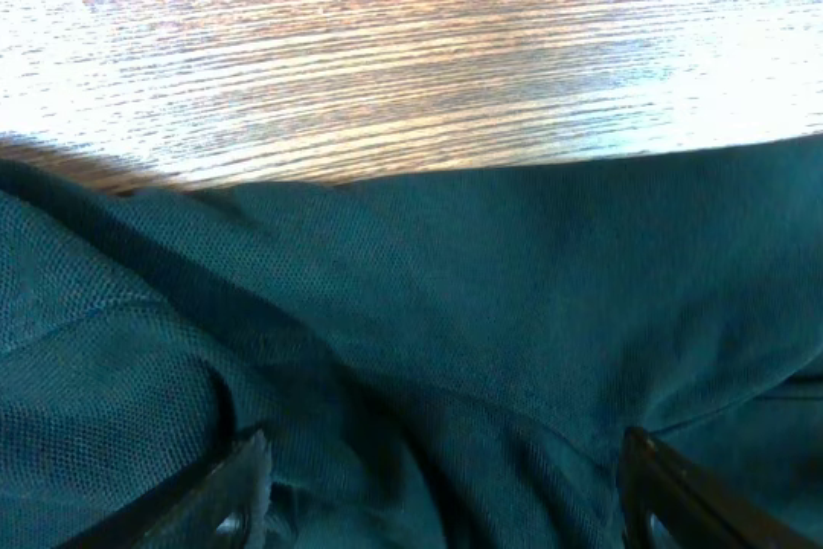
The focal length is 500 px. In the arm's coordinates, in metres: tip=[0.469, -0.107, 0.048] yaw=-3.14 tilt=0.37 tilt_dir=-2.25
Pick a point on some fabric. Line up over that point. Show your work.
Fabric: at (445, 321)
Spot straight below the gripper: (406, 367)
Error right in the image ~ 0.011 m
Error up in the image ~ 0.013 m
Image right, in the arm's axes = (cos(yaw), sin(yaw)) = (cos(-3.14), sin(-3.14)) = (-1.000, -0.002)
Image up, in the arm's axes = (-sin(yaw), cos(yaw)) = (0.002, -1.000)
Move = error right * image right + error up * image up = 0.011 * (-1.000, -0.002) + 0.013 * (0.002, -1.000) = (-0.011, -0.013) m
New position = tip + move = (0.469, -0.107) + (-0.011, -0.013) = (0.458, -0.120) m
Length of the move = sqrt((-0.011)**2 + (-0.013)**2) = 0.017 m
Lined up before the move (within 0.02 m)? 0.017 < 0.02, so yes
